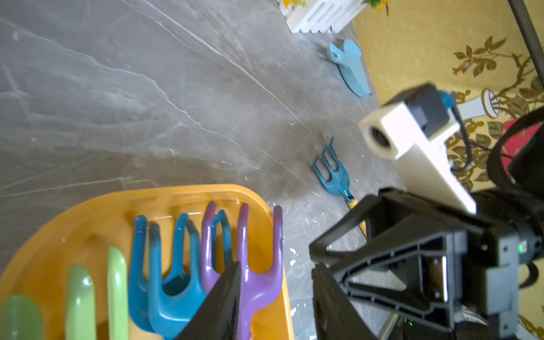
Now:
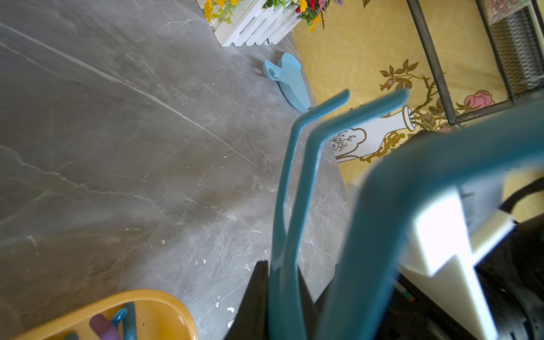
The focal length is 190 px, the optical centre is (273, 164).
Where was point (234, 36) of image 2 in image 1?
[302, 23]
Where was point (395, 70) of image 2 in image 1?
[474, 51]
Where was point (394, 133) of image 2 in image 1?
[469, 121]
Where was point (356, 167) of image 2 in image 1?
hidden
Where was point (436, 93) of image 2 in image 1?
[531, 71]
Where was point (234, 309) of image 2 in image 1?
[295, 252]
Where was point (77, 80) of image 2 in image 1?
[197, 51]
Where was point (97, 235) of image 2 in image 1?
[206, 160]
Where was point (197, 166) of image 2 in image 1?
[271, 127]
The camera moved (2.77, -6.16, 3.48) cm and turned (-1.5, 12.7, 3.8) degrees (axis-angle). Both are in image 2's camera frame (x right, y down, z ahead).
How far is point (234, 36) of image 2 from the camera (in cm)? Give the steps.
Same point in image 1: (302, 23)
Lens distortion: small, but non-square pixels can throw off triangulation
Estimated depth ≈ 33.4 cm
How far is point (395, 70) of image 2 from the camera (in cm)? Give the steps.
Same point in image 1: (474, 51)
Lens distortion: small, but non-square pixels can throw off triangulation
Estimated depth ≈ 49.7 cm
